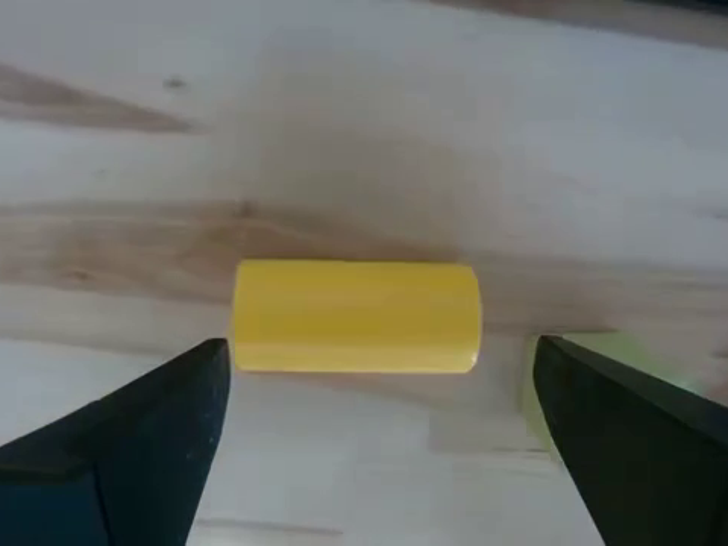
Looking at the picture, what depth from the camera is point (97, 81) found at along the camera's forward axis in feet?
0.40

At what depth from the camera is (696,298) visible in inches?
6.05

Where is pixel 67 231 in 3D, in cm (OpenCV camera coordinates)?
(-8.2, -1.2, 13.2)

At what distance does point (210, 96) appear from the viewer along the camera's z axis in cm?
12.6

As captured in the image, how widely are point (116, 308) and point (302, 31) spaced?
0.09m

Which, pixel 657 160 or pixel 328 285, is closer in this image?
pixel 328 285

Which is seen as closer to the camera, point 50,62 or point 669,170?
point 50,62

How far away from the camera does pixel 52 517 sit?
4.9 cm

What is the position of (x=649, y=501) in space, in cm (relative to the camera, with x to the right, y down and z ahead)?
(4.3, 3.4, 7.5)

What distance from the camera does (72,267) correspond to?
0.443ft

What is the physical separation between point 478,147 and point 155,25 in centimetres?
8.9

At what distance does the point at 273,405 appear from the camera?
0.503 ft

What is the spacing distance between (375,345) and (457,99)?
68 millimetres

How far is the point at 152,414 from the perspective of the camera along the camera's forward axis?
2.74 inches

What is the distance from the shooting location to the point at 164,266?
0.450ft

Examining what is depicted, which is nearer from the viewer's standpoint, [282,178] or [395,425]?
[282,178]

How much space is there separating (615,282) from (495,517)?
0.297 feet

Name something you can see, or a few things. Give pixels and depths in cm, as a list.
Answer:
- yellow round bar (355, 317): 11.8 cm
